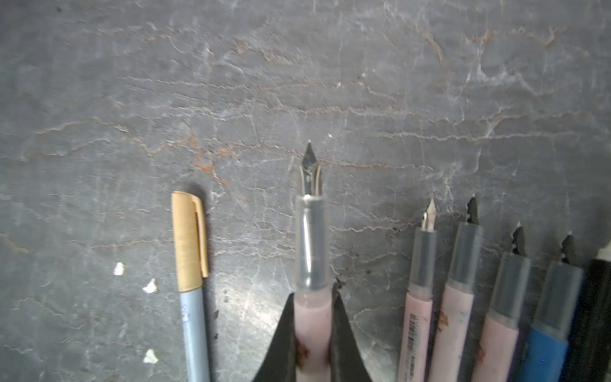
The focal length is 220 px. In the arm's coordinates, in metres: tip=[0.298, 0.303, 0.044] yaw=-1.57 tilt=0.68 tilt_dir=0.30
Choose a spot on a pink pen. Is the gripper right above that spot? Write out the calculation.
Pink pen: at (312, 317)
Going straight down, the gripper lands at: (323, 286)
Error right in the picture ~ 0.006 m, after correcting for the viewing angle (in raw pixels, the point is left of the landing spot)
Error up in the picture ~ 0.005 m, after correcting for the viewing angle (in raw pixels, the point is below the landing spot)
Picture right, in the arm's axes = (cos(yaw), sin(yaw)) = (cos(-1.57), sin(-1.57)) = (0.001, -1.000)
Picture up, in the arm's axes = (-sin(yaw), cos(yaw)) = (1.000, 0.001)
Move = error right * picture right + error up * picture up = 0.006 * (0.001, -1.000) + 0.005 * (1.000, 0.001) = (0.005, -0.006) m
Target = tip + move = (0.298, 0.303) + (0.005, -0.006) = (0.303, 0.297) m
Length of the move = sqrt(0.005**2 + (-0.006)**2) = 0.008 m
Lined up (within 0.02 m)? 0.008 < 0.02, so yes
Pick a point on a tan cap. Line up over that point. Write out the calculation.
Tan cap: at (188, 241)
Going straight down, the gripper lands at: (323, 286)
Error right in the picture ~ -0.082 m
Error up in the picture ~ 0.024 m
Picture right, in the arm's axes = (cos(yaw), sin(yaw)) = (cos(-1.57), sin(-1.57)) = (0.001, -1.000)
Picture up, in the arm's axes = (-sin(yaw), cos(yaw)) = (1.000, 0.001)
Move = error right * picture right + error up * picture up = -0.082 * (0.001, -1.000) + 0.024 * (1.000, 0.001) = (0.024, 0.082) m
Target = tip + move = (0.298, 0.303) + (0.024, 0.082) = (0.322, 0.385) m
Length of the move = sqrt(0.024**2 + 0.082**2) = 0.085 m
Lined up before moving (within 0.02 m)? 0.085 >= 0.02, so no
